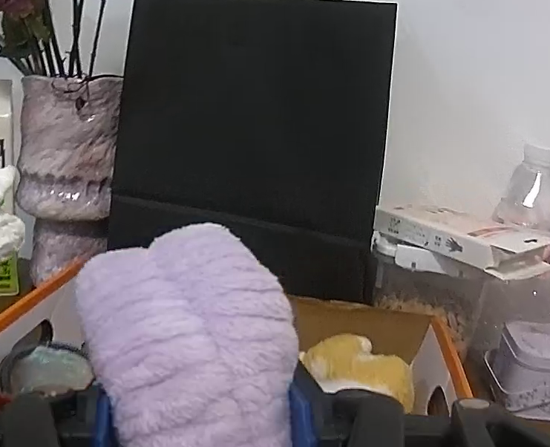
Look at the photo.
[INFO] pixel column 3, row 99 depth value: 52 cm
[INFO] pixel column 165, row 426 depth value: 10 cm
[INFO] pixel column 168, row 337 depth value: 11 cm
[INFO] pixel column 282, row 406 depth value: 11 cm
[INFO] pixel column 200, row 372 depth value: 11 cm
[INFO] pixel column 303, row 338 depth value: 48 cm
